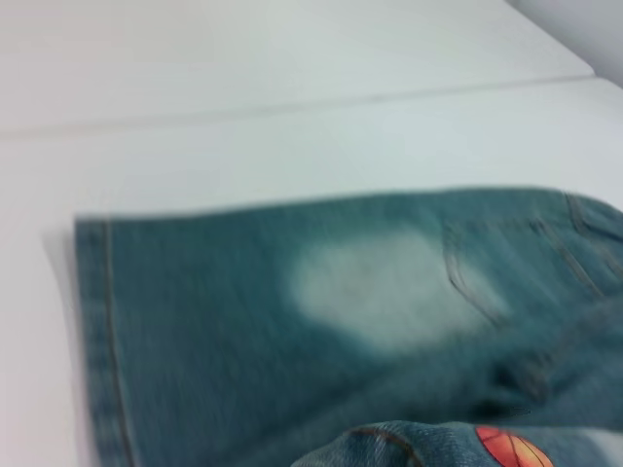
Distance from the point at (561, 192) to the point at (319, 49)?
Options: 143 mm | 36 mm | 72 mm | 285 mm
=> 285 mm
What's farther from the viewpoint: the point at (319, 49) or the point at (426, 334)?
Options: the point at (426, 334) | the point at (319, 49)
=> the point at (319, 49)
Please compare the point at (36, 445) and the point at (561, 192) and say which is nearer to the camera.
Options: the point at (36, 445) | the point at (561, 192)
=> the point at (36, 445)
distance from camera to the point at (39, 151)?
Options: 829 mm | 1775 mm | 387 mm
=> 387 mm
Could you estimate how far the point at (528, 367) is from the camera?
Options: 359 mm | 257 mm
=> 359 mm
How far back from the lens is the point at (392, 352)?
Options: 249 mm | 361 mm
=> 361 mm
how far between the point at (426, 334) and the point at (36, 445)
Options: 344 mm | 511 mm | 232 mm | 156 mm
=> 232 mm
